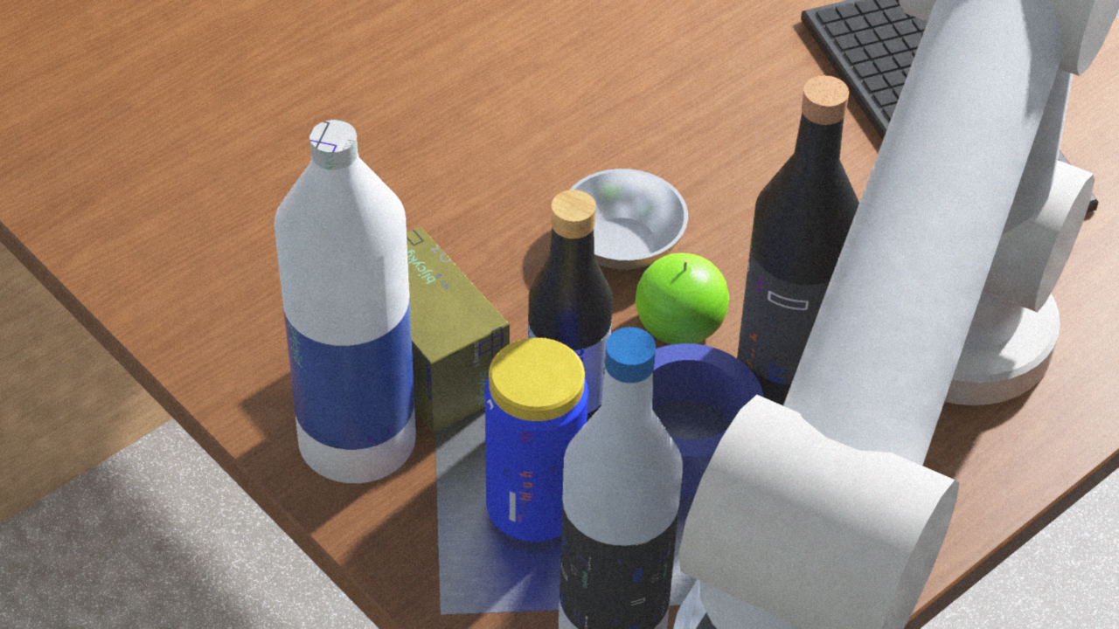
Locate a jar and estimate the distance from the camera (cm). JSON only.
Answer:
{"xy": [531, 434], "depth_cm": 150.1}

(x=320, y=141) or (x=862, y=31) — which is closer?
(x=320, y=141)

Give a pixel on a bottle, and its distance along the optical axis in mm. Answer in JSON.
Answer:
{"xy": [346, 313], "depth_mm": 1493}

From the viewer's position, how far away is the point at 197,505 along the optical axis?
2779 mm

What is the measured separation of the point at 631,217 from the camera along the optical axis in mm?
1814

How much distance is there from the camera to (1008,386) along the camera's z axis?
167.9cm

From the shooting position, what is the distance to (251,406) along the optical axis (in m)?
1.679

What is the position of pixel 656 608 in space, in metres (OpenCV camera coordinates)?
(0.065, 0.198, 1.488)

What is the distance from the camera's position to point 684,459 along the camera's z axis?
1.596m

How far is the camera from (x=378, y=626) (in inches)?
62.16

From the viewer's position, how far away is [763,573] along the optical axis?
46.51 inches

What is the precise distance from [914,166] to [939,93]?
52 millimetres

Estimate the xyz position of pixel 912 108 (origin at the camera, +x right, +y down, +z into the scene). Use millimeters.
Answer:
(207, -121, 1301)

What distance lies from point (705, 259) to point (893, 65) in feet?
1.071

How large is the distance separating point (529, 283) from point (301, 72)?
31.8cm

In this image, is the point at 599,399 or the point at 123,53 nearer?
the point at 599,399

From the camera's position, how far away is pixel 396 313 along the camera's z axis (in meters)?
1.522

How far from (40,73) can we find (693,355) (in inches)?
25.85

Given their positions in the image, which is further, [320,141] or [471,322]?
[471,322]
